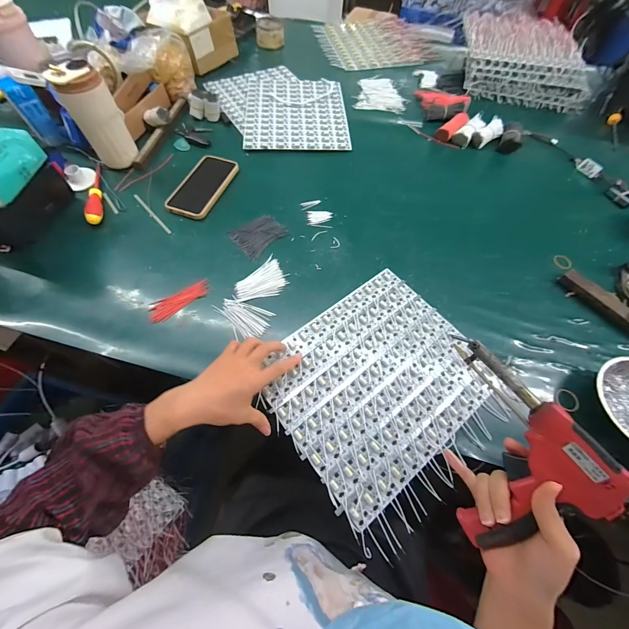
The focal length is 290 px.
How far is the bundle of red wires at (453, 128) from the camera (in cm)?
69.7
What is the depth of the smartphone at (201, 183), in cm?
58.2
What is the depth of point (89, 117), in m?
0.510
